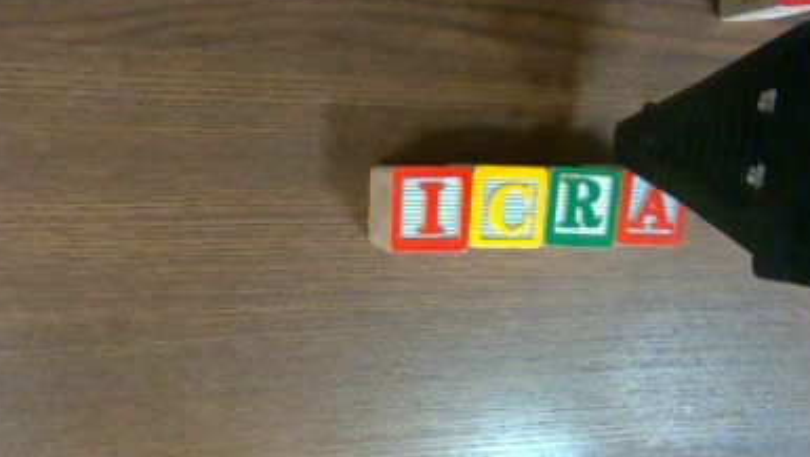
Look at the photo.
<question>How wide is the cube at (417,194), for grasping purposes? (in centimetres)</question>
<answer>3.5</answer>
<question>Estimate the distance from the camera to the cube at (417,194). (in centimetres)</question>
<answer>24.4</answer>
